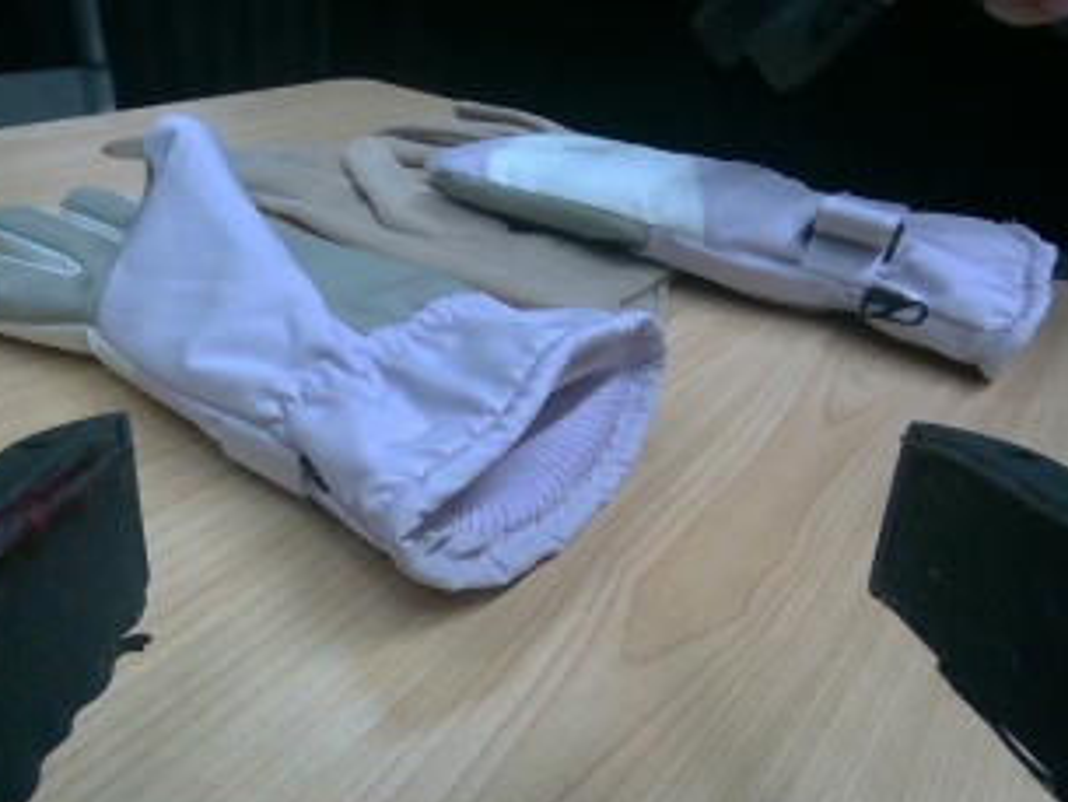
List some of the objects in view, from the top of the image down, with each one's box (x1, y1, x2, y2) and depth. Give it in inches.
beige work glove: [231, 102, 669, 319]; 13.7 in
lavender winter glove: [427, 133, 1057, 378]; 10.3 in

